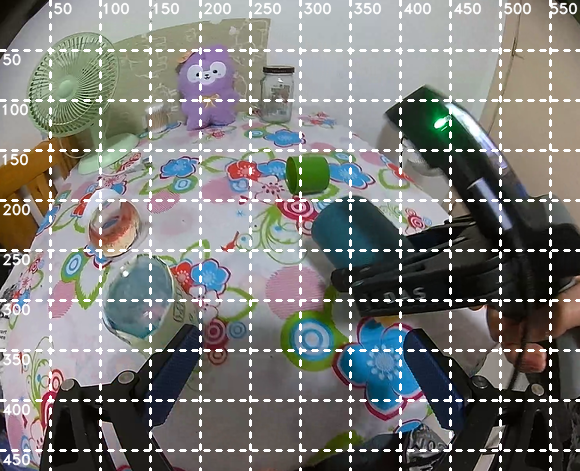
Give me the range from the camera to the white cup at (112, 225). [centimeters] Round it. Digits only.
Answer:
27
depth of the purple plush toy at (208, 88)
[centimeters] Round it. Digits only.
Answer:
46
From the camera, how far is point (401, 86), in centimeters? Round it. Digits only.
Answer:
69
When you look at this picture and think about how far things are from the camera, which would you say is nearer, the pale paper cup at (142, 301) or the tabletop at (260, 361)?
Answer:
pale paper cup
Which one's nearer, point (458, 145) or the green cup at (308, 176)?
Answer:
point (458, 145)
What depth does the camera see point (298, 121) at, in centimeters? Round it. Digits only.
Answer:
56
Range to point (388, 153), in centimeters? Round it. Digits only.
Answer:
91
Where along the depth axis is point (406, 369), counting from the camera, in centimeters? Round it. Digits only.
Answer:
17
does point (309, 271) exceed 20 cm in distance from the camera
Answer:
yes
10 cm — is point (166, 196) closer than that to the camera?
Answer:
no
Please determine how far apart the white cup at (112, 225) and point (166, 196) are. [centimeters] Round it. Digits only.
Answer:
9
